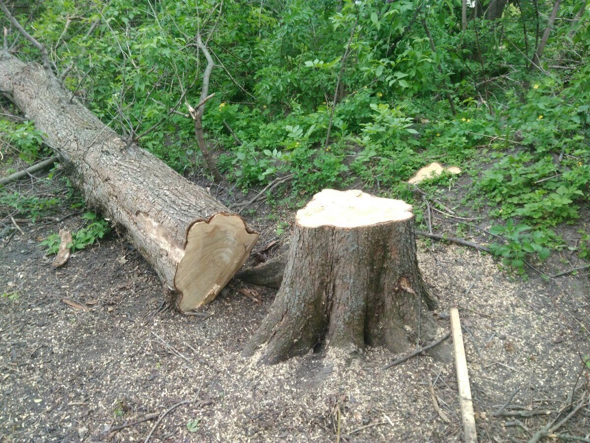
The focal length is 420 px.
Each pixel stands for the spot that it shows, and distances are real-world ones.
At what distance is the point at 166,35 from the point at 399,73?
247cm

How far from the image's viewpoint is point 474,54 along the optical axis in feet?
19.7

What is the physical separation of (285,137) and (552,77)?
2636 millimetres

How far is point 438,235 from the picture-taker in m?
3.29

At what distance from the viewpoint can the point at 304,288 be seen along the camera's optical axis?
2.50 metres

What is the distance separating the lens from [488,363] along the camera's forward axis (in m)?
2.42

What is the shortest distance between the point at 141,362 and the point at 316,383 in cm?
113

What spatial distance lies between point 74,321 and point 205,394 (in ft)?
4.11

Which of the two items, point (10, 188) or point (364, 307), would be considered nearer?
point (364, 307)

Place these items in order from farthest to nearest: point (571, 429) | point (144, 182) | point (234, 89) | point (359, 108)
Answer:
point (234, 89), point (359, 108), point (144, 182), point (571, 429)

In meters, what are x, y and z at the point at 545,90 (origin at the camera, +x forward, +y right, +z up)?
(3.96, 2.34, 1.22)

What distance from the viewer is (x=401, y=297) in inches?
97.7

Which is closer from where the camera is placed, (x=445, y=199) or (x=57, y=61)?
(x=445, y=199)

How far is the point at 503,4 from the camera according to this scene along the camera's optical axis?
6238 mm

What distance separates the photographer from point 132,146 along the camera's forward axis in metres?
4.14

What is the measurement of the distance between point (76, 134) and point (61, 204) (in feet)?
2.48

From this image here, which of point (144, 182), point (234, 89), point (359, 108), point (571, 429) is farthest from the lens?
point (234, 89)

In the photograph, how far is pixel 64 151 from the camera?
439 cm

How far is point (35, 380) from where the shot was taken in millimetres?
2570

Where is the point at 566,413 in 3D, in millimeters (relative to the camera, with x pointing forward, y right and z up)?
(2156, 1385, -977)

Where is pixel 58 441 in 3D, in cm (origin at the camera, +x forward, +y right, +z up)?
(221, -124, -115)

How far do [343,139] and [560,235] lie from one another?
6.80 feet

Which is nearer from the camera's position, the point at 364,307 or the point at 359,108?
the point at 364,307
